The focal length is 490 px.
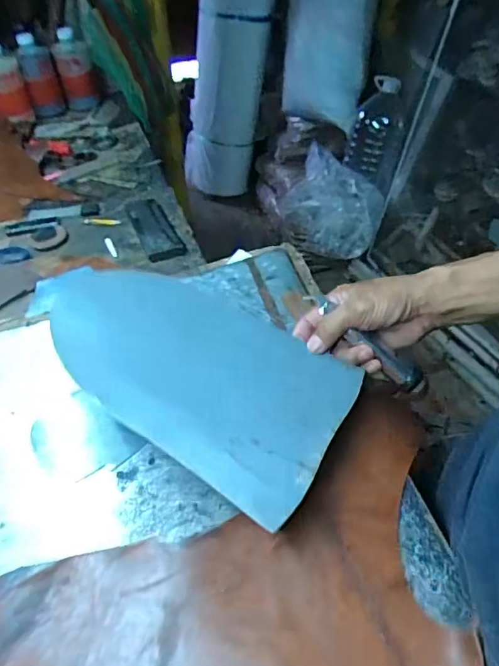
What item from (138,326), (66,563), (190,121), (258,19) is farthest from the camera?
(190,121)

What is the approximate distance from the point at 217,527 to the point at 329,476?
4.28 inches

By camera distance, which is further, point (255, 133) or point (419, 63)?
point (255, 133)

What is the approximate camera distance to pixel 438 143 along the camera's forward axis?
5.622 feet

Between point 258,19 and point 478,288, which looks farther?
point 258,19

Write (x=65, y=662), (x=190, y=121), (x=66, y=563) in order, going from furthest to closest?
(x=190, y=121) > (x=66, y=563) > (x=65, y=662)

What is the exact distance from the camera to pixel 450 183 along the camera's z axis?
1832 mm

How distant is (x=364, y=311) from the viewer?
1.462 ft

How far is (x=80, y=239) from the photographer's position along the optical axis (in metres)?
0.749

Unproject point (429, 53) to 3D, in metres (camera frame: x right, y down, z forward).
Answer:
(0.584, -0.903, 1.604)

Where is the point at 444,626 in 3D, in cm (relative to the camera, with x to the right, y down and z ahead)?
(14.7, 22.1, 37.4)

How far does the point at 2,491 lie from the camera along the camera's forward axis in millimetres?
469

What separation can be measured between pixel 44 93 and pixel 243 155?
119.1 cm

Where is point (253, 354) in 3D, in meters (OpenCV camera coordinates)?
(0.004, 0.020, 0.479)

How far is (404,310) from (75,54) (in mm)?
932

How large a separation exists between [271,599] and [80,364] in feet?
0.881

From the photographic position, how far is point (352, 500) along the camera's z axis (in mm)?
435

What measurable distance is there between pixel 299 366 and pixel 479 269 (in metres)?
0.178

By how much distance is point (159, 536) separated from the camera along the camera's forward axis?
432 millimetres

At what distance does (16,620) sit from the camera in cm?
39.5

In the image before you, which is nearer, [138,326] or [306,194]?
[138,326]

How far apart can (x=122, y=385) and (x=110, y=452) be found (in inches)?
3.22

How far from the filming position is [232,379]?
1.512 feet
